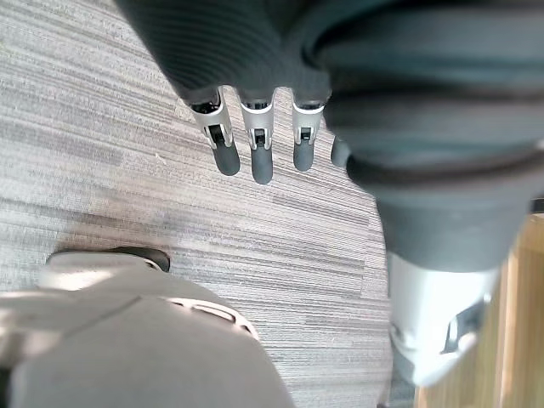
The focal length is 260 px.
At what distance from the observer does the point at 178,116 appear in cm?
53.3

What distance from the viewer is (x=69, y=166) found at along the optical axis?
1.482 feet

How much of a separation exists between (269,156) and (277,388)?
122 mm

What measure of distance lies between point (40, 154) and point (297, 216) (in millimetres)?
506

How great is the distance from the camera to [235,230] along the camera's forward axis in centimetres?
57.0

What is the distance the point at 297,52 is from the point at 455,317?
0.076m

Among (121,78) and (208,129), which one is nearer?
(208,129)

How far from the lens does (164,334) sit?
11.8 cm

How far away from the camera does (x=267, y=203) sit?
0.607 metres

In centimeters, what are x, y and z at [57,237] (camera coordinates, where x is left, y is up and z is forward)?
(38.1, -4.3, 44.1)

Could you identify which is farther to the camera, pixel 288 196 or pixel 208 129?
pixel 288 196

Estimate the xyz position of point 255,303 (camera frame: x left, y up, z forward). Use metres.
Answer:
(0.057, -0.204, 0.582)

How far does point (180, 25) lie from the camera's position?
0.198 feet

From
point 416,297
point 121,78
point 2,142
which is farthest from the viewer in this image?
point 121,78

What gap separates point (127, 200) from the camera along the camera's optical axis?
0.487 m

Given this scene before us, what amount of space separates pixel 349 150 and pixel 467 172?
0.025m

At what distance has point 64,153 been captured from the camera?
17.70 inches

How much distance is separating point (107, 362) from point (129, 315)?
38mm

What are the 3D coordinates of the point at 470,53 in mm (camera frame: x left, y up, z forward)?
(-29, 25, 40)

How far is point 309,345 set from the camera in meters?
0.634

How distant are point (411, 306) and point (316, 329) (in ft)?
2.085

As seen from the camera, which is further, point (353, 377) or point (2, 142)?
point (353, 377)

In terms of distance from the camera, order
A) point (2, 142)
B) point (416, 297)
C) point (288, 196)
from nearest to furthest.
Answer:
1. point (416, 297)
2. point (2, 142)
3. point (288, 196)
